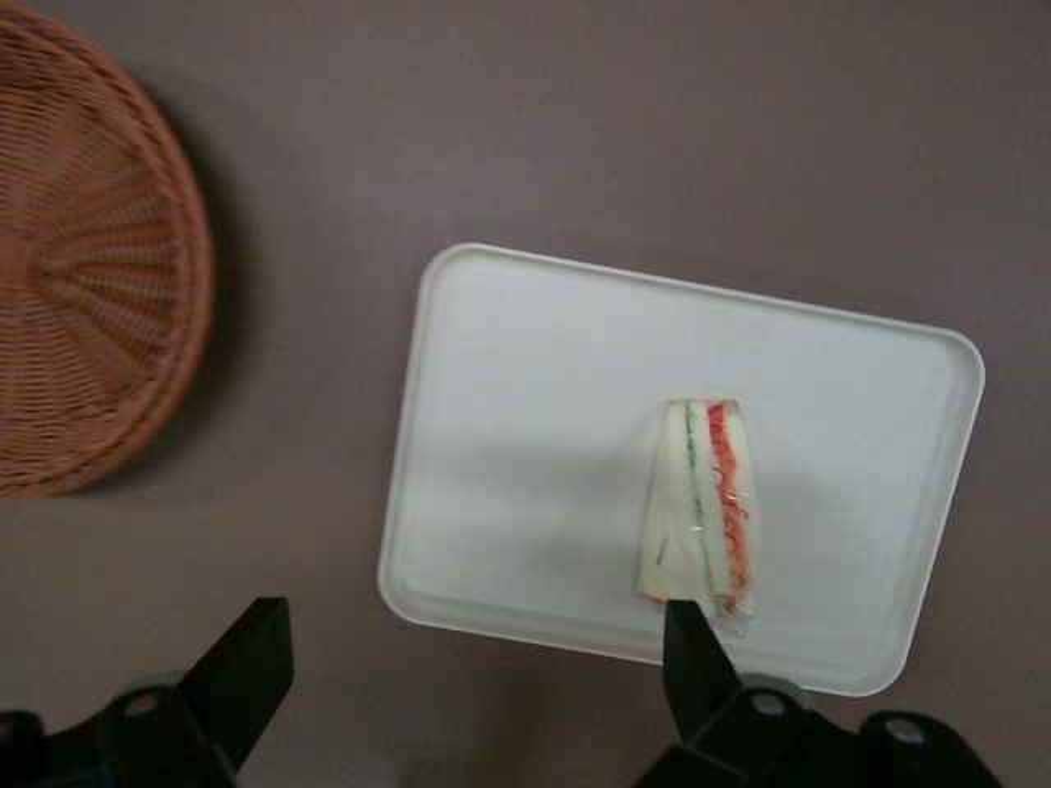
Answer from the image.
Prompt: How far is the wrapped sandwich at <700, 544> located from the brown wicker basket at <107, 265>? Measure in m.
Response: about 0.422 m

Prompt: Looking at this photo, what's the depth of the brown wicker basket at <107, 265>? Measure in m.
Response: about 0.408 m

